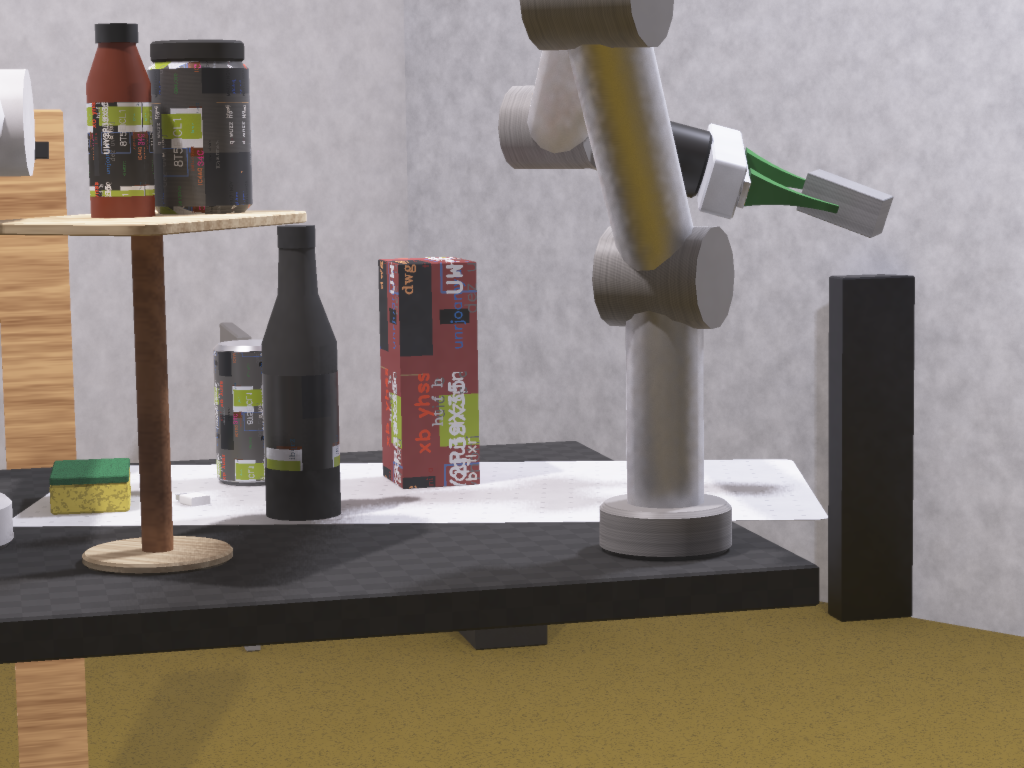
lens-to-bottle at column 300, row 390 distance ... 1.7 metres.
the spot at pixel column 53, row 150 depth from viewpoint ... 3.1 metres.
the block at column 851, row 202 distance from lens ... 1.8 metres.
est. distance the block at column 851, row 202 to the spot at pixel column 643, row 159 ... 0.4 metres.
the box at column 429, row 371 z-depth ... 1.8 metres.
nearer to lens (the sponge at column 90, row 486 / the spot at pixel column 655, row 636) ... The sponge at column 90, row 486.
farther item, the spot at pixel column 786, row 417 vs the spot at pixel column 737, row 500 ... The spot at pixel column 786, row 417.
